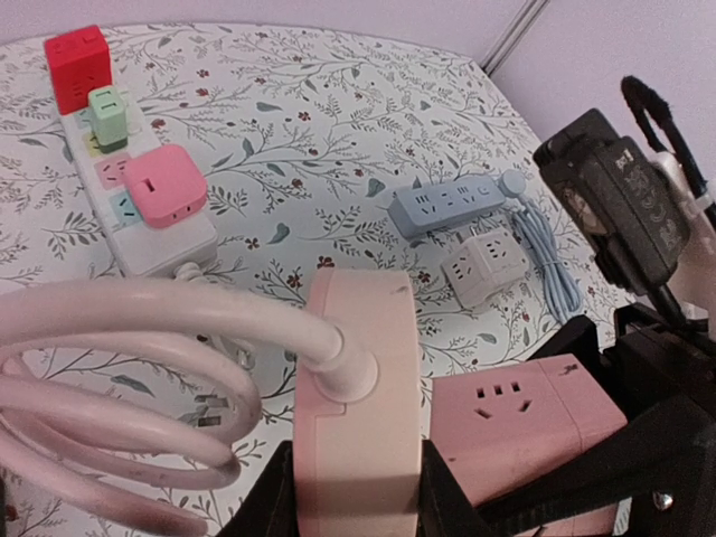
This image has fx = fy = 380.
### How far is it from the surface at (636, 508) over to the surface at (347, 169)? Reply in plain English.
Straight-line distance, the surface at (636, 508) to the surface at (347, 169): 15.5 inches.

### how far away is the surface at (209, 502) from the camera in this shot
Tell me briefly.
The surface at (209, 502) is at a depth of 8.5 inches.

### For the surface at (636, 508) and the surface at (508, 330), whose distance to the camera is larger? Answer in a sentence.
As for the surface at (636, 508) and the surface at (508, 330), the farther away is the surface at (508, 330).

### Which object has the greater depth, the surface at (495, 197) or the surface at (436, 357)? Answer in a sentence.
For the surface at (495, 197) versus the surface at (436, 357), the deeper object is the surface at (495, 197).

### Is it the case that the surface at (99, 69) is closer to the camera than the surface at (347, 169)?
Yes.

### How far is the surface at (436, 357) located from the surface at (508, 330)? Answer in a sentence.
The vector from the surface at (436, 357) to the surface at (508, 330) has a length of 4.2 inches.

